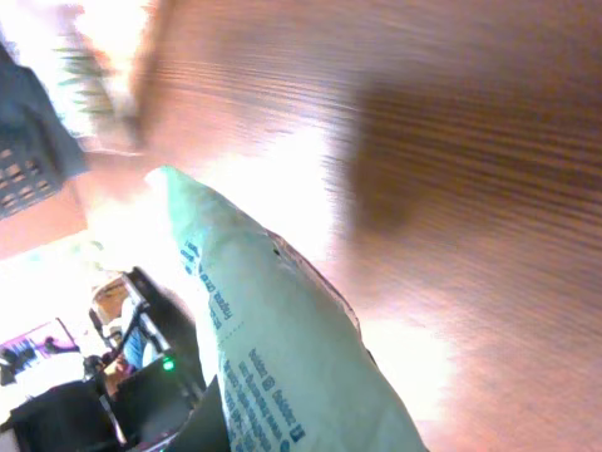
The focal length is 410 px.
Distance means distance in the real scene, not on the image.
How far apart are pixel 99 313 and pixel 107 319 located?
72mm

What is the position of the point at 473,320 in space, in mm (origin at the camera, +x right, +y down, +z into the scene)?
(47, 26, 113)

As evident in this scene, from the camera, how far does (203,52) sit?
168 mm

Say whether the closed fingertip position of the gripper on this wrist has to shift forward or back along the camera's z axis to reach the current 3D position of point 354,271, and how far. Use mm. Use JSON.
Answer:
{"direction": "forward", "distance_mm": 53}

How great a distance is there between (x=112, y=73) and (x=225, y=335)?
0.622 feet

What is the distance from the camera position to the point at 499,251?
97mm

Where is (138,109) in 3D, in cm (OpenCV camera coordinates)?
(-10.7, -7.6, 26.5)

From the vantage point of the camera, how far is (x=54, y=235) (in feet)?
2.53

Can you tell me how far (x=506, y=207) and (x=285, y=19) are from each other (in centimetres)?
8.2

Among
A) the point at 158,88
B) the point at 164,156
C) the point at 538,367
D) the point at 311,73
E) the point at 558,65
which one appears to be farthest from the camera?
the point at 164,156

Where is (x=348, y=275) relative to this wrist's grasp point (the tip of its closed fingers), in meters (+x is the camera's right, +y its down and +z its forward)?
(0.020, -0.016, 0.057)

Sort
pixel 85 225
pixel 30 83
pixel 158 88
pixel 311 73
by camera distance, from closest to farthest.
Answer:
1. pixel 311 73
2. pixel 158 88
3. pixel 30 83
4. pixel 85 225

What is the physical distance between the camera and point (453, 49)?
86 mm

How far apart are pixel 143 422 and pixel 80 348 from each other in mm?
1927

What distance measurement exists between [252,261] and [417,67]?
0.06 meters

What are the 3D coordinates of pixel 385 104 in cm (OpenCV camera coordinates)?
(2.2, -3.1, 10.5)

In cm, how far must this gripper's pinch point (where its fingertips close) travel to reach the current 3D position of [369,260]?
5.5

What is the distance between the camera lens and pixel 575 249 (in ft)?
0.27

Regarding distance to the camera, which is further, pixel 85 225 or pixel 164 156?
pixel 85 225

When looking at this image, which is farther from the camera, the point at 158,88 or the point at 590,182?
the point at 158,88

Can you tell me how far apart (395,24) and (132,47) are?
13.9cm

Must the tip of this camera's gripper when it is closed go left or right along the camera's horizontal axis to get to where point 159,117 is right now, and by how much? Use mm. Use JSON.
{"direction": "left", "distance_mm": 82}

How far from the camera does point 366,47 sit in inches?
4.04

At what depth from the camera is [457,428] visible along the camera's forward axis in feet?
0.45

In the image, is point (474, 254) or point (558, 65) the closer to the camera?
point (558, 65)

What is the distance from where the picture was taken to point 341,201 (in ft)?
0.45

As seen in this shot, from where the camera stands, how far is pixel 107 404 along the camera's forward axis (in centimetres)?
35.5
